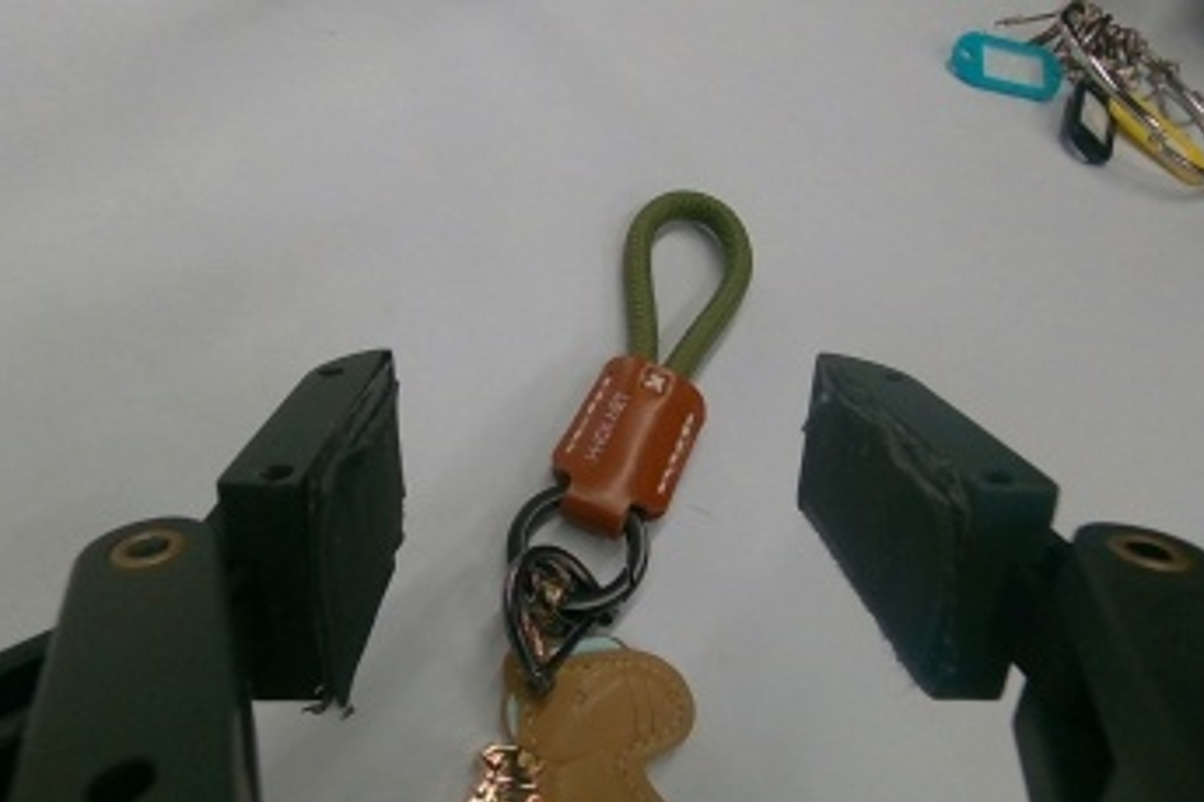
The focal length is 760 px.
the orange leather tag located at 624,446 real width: 2.5 cm
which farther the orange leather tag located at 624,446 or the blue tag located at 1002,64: the blue tag
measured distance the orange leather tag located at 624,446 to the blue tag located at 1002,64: 24.3 cm
